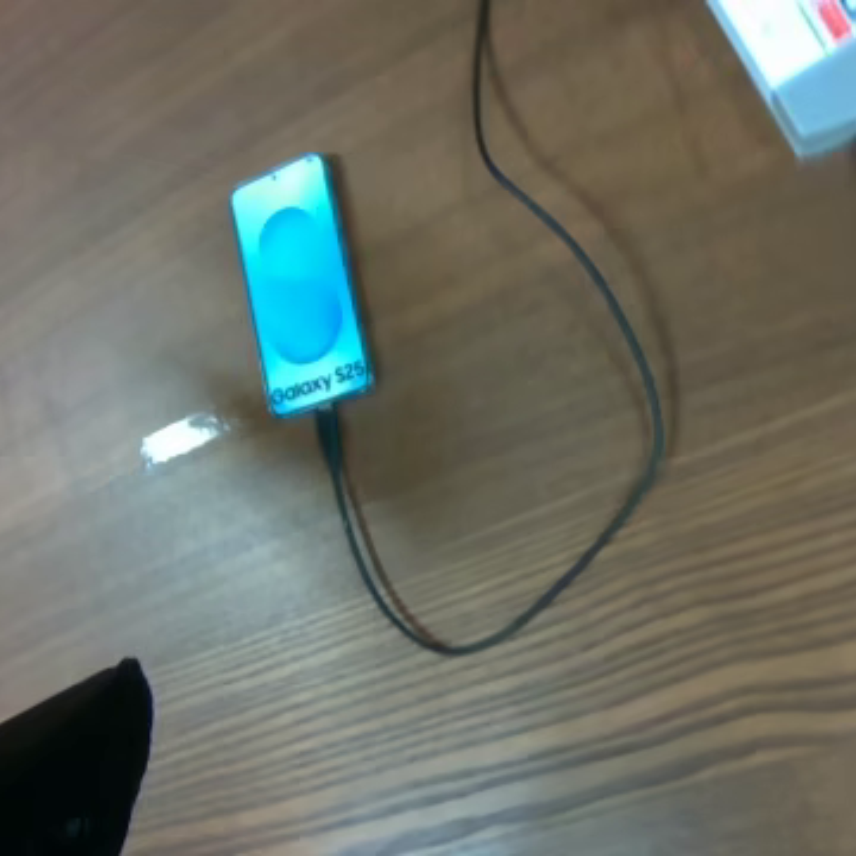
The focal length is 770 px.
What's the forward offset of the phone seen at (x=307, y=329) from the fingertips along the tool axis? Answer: 35.3 cm
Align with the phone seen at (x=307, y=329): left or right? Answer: Left
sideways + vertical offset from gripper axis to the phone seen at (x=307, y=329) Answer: 12.4 cm left, 6.2 cm down
